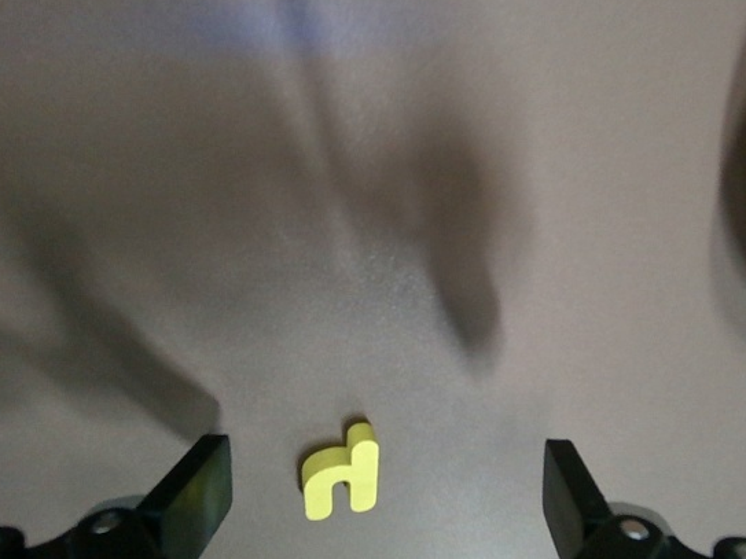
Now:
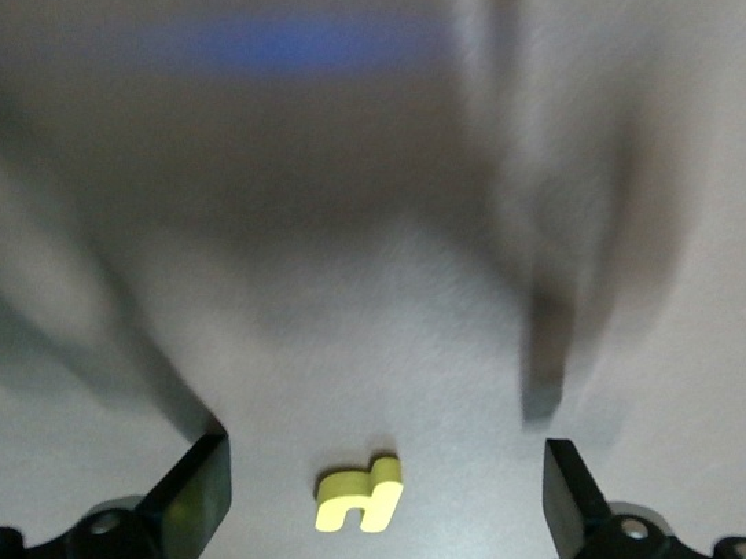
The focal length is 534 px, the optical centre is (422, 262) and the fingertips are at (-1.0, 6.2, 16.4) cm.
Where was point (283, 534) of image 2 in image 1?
[275, 525]
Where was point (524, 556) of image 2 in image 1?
[526, 524]
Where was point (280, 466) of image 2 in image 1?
[259, 451]
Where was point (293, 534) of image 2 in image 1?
[285, 526]
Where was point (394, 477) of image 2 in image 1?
[369, 438]
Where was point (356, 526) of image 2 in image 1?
[346, 507]
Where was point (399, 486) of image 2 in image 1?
[375, 447]
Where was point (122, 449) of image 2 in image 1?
[117, 445]
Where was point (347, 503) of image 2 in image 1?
[330, 476]
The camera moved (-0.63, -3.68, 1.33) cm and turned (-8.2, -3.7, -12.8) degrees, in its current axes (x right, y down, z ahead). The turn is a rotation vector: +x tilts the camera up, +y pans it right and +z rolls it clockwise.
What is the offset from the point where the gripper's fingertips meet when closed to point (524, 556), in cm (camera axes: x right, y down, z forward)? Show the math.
Match in image 1: (526, 524)
Lens distortion: small
Corrected for the turn = (526, 524) rotated by (8.2, 3.7, 12.8) degrees = (505, 457)
Shift in y = 457 - 556 = -99 px
Pixels from centre = 457 - 262 = 195 px
Depth = (focal length * move down - pixels from centre * move ahead) / shift = (534 * (-3.68) - 195 * 1.33) / (-99) = (-1965.12 - 259.35) / (-99) = -2224.47 / (-99) = 22.5 cm
Right of the camera = (x - centre x) * depth / focal length = (524 - 422) * 22.5 / 534 = 4.3 cm
Down from the camera = (y - centre y) * depth / focal length = (556 - 262) * 22.5 / 534 = 12.4 cm
From the fingertips = (right, down, depth) - fingertips = (4.3, 12.4, 22.5) - (-1.0, 6.2, 16.4) = (5.3, 6.2, 6.1) cm
Between the fingers? no
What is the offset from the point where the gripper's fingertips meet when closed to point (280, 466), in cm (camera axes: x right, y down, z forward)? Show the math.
Match in image 1: (259, 451)
Lens distortion: small
Corrected for the turn = (259, 451) rotated by (8.2, 3.7, 12.8) degrees = (273, 332)
Shift in y = 332 - 466 = -134 px
Pixels from centre = 332 - 262 = 70 px
Depth = (focal length * move down - pixels from centre * move ahead) / shift = (534 * (-3.68) - 70 * 1.33) / (-134) = (-1965.12 - 93.1) / (-134) = -2058.22 / (-134) = 15.4 cm
Right of the camera = (x - centre x) * depth / focal length = (280 - 422) * 15.4 / 534 = -4.1 cm
Down from the camera = (y - centre y) * depth / focal length = (466 - 262) * 15.4 / 534 = 5.9 cm
From the fingertips = (right, down, depth) - fingertips = (-4.1, 5.9, 15.4) - (-1.0, 6.2, 16.4) = (-3.1, -0.3, -1.0) cm
Between the fingers? maybe
